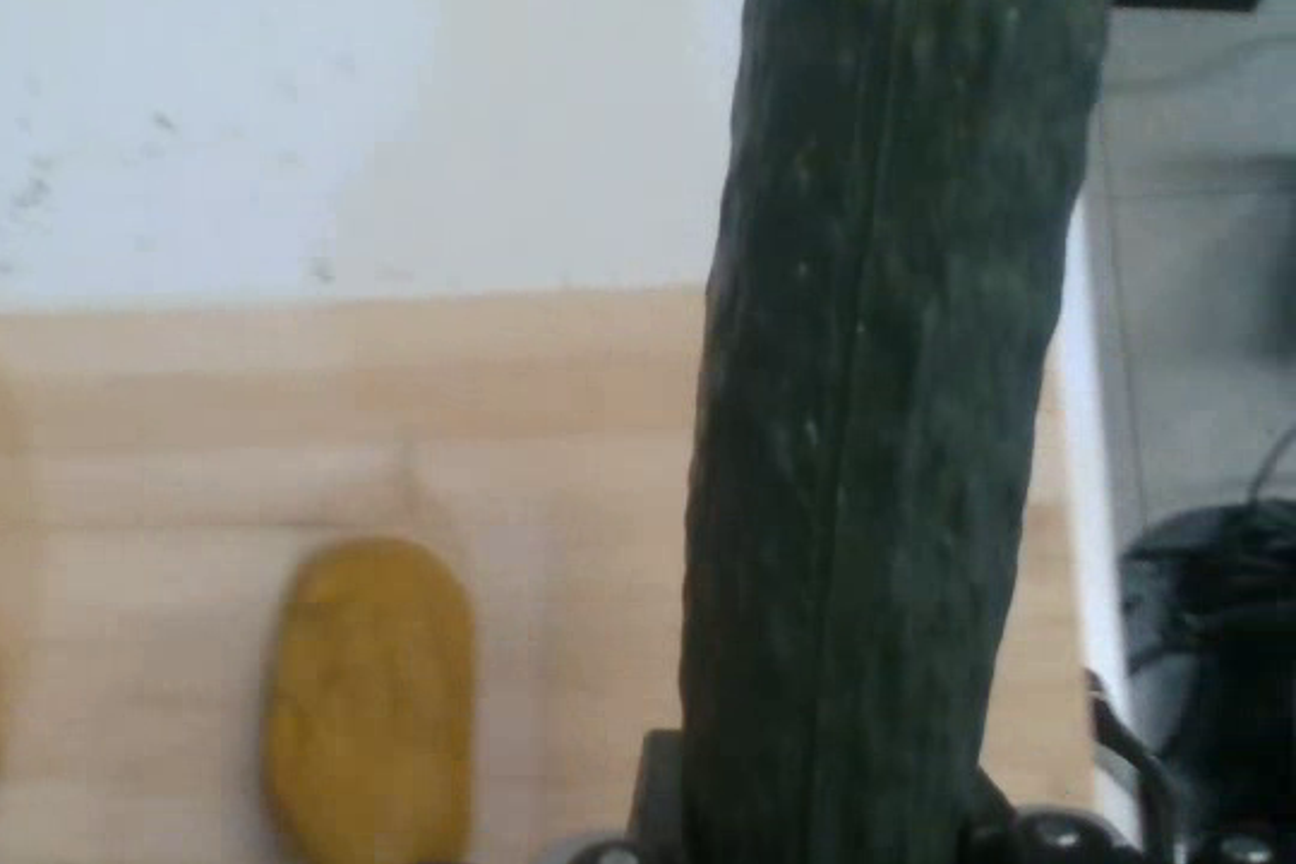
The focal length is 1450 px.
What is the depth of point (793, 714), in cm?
13.6
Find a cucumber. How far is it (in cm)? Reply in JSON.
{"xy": [874, 514], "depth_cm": 13.0}
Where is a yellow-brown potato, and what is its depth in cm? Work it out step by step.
Location: (370, 714)
Edge pixels: (260, 724), (474, 724)
Apparent size = 474 − 260 = 214 px
Actual size ≈ 5.0 cm
Distance = focal length × actual size / apparent size = 1450 × 5.0 / 214 = 33.9 cm
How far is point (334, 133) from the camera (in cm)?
45.4
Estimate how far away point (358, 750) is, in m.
0.336
